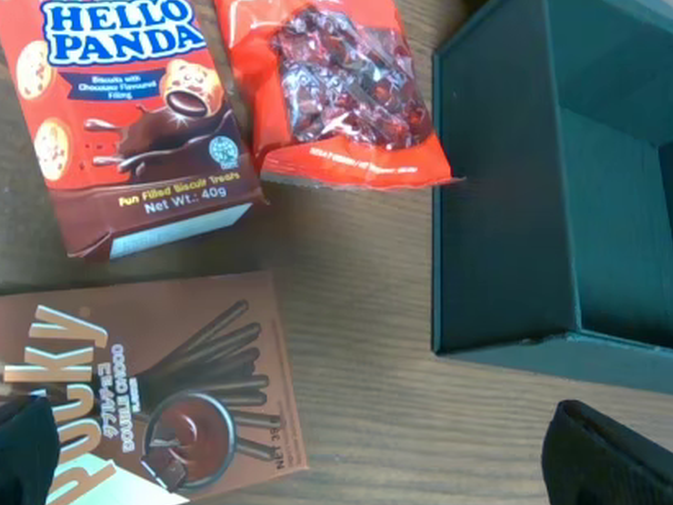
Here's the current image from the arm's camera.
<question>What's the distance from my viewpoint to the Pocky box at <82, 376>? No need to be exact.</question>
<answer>Maybe 17 centimetres.</answer>
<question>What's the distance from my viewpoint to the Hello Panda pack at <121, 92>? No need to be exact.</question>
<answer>Maybe 18 centimetres.</answer>
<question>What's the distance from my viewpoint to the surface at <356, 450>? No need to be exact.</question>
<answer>Maybe 23 centimetres.</answer>
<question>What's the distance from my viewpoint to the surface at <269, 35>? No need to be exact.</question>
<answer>Maybe 23 centimetres.</answer>
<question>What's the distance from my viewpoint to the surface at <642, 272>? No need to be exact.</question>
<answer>Maybe 35 centimetres.</answer>
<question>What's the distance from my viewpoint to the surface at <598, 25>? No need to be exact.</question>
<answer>Maybe 29 centimetres.</answer>
